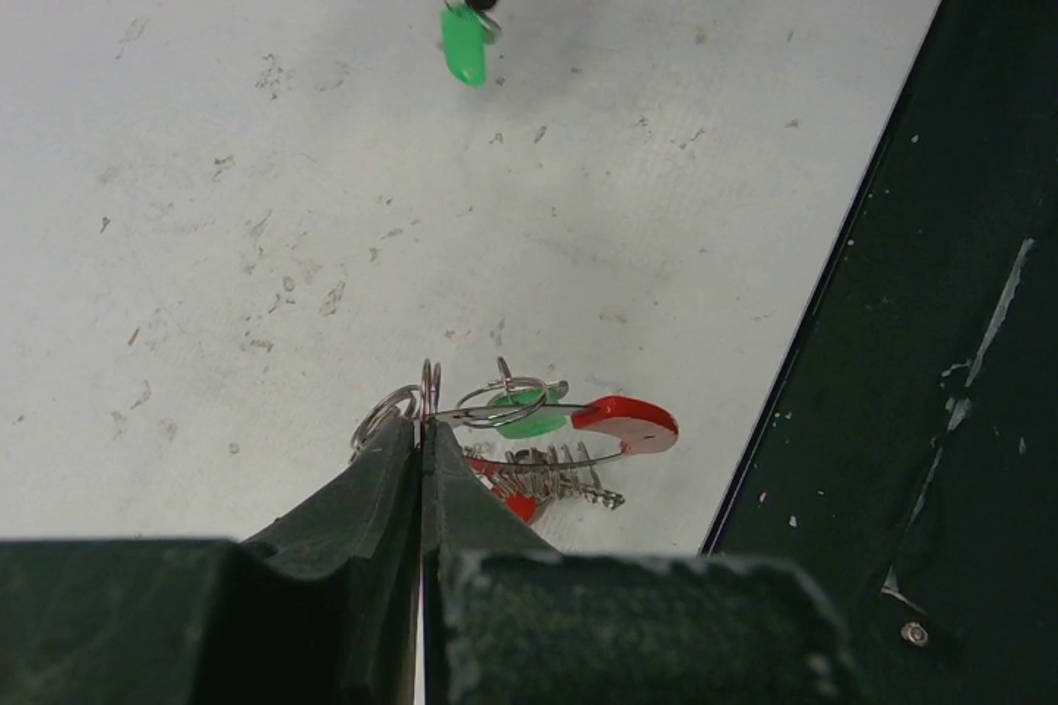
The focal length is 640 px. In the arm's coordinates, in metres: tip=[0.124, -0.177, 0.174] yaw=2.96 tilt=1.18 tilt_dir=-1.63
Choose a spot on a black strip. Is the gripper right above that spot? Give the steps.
Black strip: at (955, 369)
Where the gripper would land: (535, 486)
Gap right in the image ≈ 0.178 m
Gap up in the image ≈ 0.045 m
Image right, in the arm's axes = (cos(yaw), sin(yaw)) = (cos(2.96), sin(2.96)) = (-0.984, 0.181)
Image up, in the arm's axes = (-sin(yaw), cos(yaw)) = (-0.181, -0.984)
Move = gap right × image right + gap up × image up = 0.178 × (-0.984, 0.181) + 0.045 × (-0.181, -0.984) = (-0.183, -0.012) m
Goal = tip + move = (0.124, -0.177) + (-0.183, -0.012) = (-0.059, -0.189) m
Length of the move = √((-0.183)² + (-0.012)²) = 0.183 m
Lined up (within 0.02 m)? 0.183 ≥ 0.02, so no
